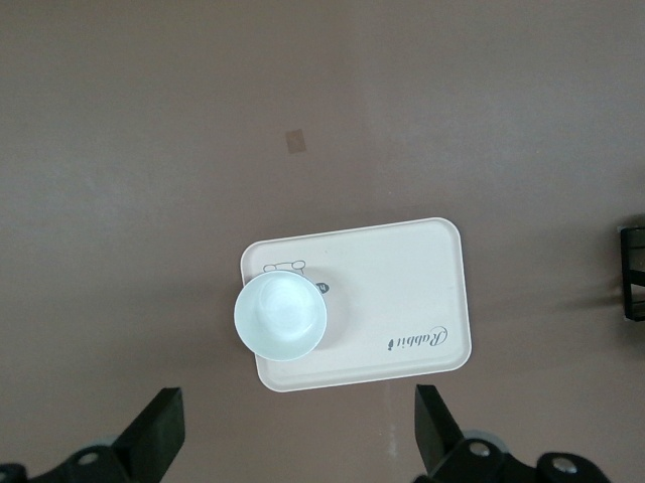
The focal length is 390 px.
Say the depth of the spot at (112, 150). Report lengths in m. Roughly is fine. Just the number.
=> 0.54
Tell me the distance from the viewpoint to the spot at (212, 46). Report lengths in m. Roughly is fine. Just the number.
=> 0.52
Kindly provide the distance between the spot at (485, 443) and the spot at (110, 445). Report lengths in m. Roughly is fine. Just the number.
=> 0.11
What's the depth to the spot at (485, 443) (m)? Roughly is fine. Just the number.
=> 0.11
I'd like the distance from the camera to the spot at (110, 445). Report lengths in m. Roughly is fine. Just the number.
=> 0.11
Less than 0.3 m between the lens and the spot at (297, 449)?
=> No.
What's the straight distance from the spot at (229, 425) over to the spot at (112, 150) (m)? Roughly is fine. Just the number.
=> 0.43
